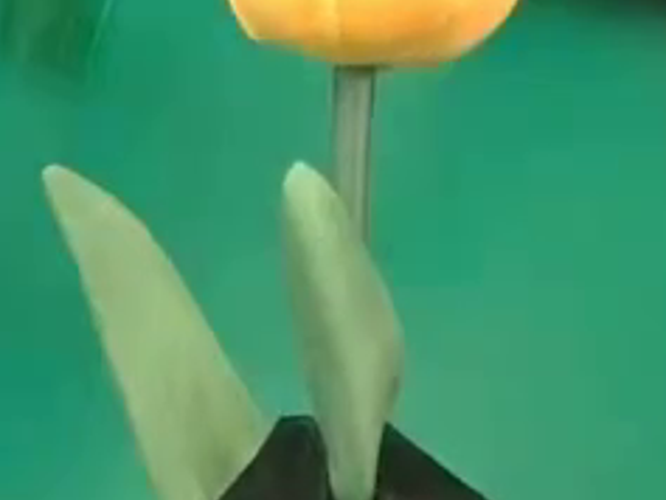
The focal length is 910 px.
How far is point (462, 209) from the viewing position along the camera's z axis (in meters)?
0.445

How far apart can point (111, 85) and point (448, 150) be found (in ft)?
0.586

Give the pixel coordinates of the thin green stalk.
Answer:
(352, 147)

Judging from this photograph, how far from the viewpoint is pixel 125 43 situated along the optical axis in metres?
0.504

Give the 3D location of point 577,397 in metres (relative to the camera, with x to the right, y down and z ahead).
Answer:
(0.097, 0.060, 0.378)

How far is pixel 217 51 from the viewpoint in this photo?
50.9 centimetres

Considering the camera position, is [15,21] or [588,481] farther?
[15,21]

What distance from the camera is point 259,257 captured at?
0.408 meters

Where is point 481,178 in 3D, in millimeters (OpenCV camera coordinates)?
(71, -34, 462)

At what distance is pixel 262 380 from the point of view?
36.4 centimetres

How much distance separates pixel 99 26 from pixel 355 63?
0.440 m

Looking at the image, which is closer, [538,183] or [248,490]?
[248,490]

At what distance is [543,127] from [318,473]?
0.428 metres

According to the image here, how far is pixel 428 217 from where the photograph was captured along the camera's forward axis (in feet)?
1.442

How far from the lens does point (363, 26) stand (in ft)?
0.334

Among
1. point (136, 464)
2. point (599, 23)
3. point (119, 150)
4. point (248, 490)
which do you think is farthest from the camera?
point (599, 23)

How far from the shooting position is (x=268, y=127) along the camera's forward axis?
18.45 inches

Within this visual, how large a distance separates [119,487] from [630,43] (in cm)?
39.9
